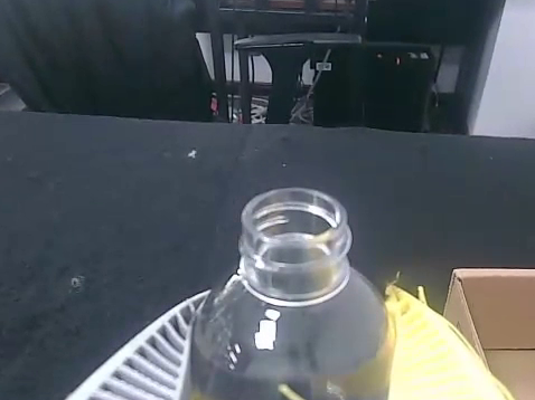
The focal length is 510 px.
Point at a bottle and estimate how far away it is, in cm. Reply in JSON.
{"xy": [293, 336], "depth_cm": 9.5}
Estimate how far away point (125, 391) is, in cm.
9.0
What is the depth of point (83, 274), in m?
0.308
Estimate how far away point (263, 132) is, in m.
0.452
